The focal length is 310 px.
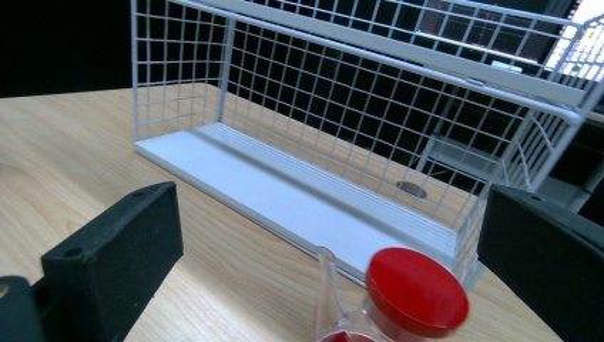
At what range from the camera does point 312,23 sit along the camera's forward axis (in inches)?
9.17

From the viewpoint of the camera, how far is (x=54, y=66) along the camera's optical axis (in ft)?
3.529

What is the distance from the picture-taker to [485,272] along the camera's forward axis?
0.347m

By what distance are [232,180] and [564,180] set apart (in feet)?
5.911

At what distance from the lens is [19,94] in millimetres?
1034

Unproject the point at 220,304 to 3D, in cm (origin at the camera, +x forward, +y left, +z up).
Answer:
(23.6, 6.2, -10.2)

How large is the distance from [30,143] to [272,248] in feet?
1.057

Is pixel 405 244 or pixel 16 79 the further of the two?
pixel 16 79

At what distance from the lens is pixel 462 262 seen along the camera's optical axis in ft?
0.971

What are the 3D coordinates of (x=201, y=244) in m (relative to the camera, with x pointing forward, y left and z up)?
(0.286, 0.092, -0.068)

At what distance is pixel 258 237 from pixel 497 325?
0.780 ft

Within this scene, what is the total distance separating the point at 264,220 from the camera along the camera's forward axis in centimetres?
32.0

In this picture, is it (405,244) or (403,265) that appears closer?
(403,265)

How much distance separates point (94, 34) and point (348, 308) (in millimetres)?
1335

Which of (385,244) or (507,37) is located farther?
(507,37)

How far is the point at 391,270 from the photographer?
134 millimetres

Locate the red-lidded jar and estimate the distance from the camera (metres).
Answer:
(398, 302), 0.119 metres

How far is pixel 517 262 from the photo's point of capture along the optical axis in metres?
0.078
